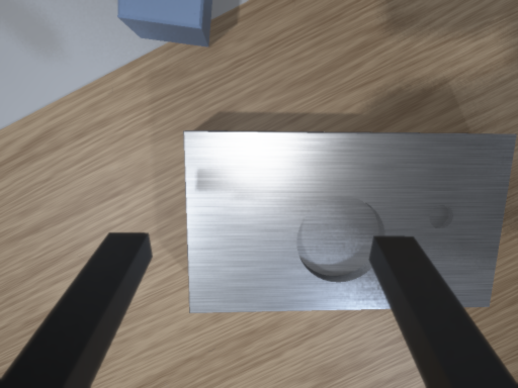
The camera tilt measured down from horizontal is 78 degrees.
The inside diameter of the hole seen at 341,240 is 43 millimeters.
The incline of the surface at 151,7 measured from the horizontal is 0 degrees.
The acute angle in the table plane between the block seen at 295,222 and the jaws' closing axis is 0 degrees.
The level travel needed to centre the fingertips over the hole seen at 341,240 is 44 millimeters.
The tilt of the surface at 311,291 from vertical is 90 degrees.
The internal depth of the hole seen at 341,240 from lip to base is 7 millimeters.
